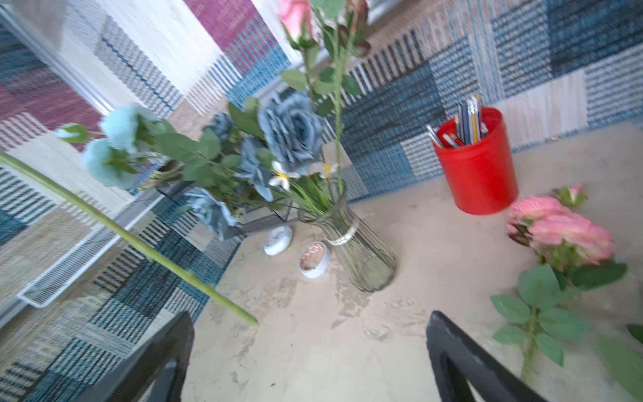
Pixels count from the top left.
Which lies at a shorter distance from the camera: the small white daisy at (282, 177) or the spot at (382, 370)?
the small white daisy at (282, 177)

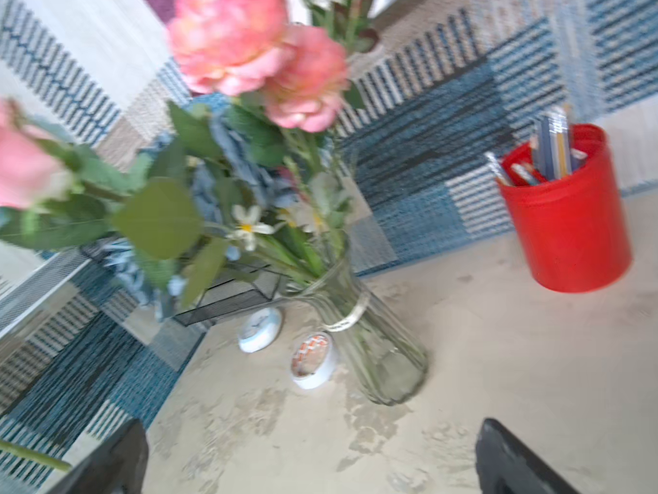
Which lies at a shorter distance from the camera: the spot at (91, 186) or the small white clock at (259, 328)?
the spot at (91, 186)

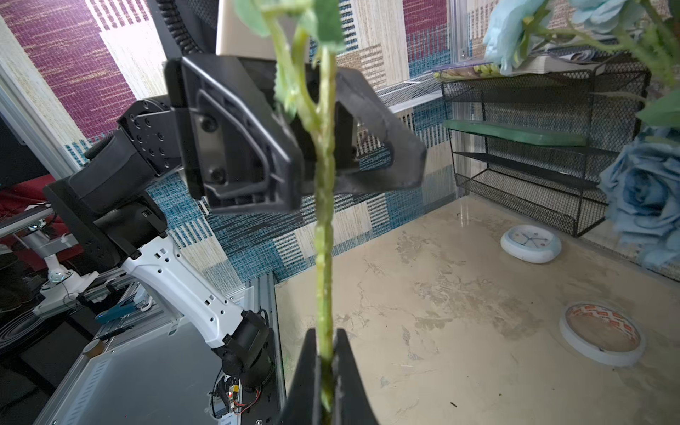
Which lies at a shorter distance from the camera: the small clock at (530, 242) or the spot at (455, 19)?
the small clock at (530, 242)

